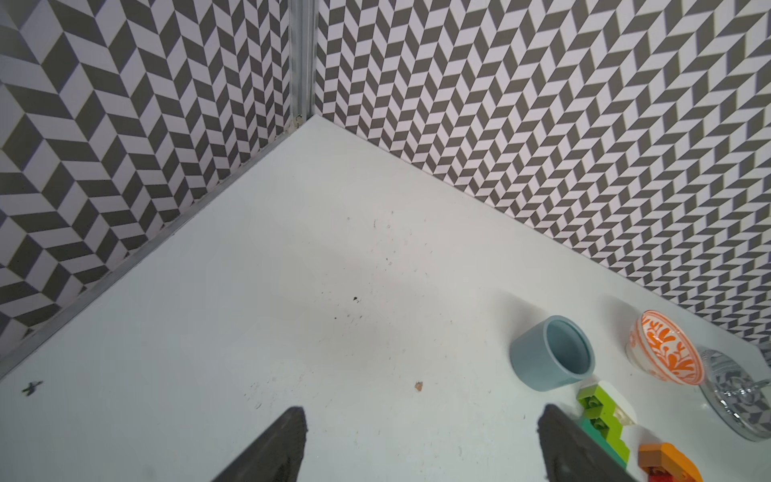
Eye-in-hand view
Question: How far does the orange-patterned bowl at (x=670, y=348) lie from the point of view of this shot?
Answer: It's 46cm away.

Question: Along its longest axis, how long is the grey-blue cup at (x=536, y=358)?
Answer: 10cm.

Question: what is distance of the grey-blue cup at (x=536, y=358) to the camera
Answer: Depth: 34cm.

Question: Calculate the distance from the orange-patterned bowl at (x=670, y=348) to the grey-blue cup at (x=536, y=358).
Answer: Roughly 31cm in a straight line.

